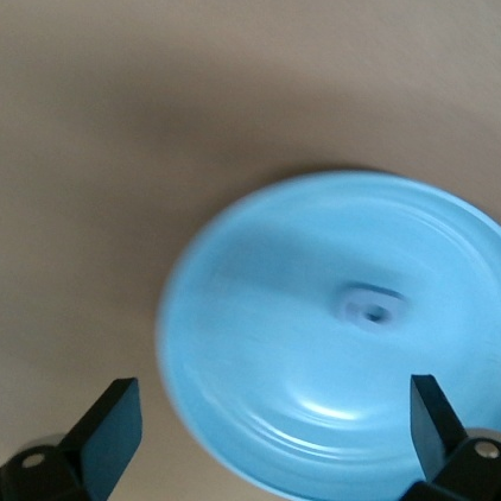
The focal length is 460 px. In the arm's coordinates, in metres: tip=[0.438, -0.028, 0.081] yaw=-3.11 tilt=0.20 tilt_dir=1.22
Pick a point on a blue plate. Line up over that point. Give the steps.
Blue plate: at (335, 286)
Going straight down, the gripper lands at: (295, 283)
Offset right in the picture ≈ 0.021 m
Offset up in the picture ≈ -0.002 m
Picture right, in the arm's axes = (cos(yaw), sin(yaw)) = (cos(-3.11), sin(-3.11)) = (-1.000, -0.032)
Picture up, in the arm's axes = (-sin(yaw), cos(yaw)) = (0.032, -1.000)
Move = offset right × picture right + offset up × picture up = 0.021 × (-1.000, -0.032) + (-0.002) × (0.032, -1.000) = (-0.021, 0.001) m
New position = tip + move = (0.438, -0.028) + (-0.021, 0.001) = (0.417, -0.027) m
Length of the move = √((-0.021)² + 0.001²) = 0.021 m
Already lined up (within 0.02 m)? 0.021 ≥ 0.02, so no
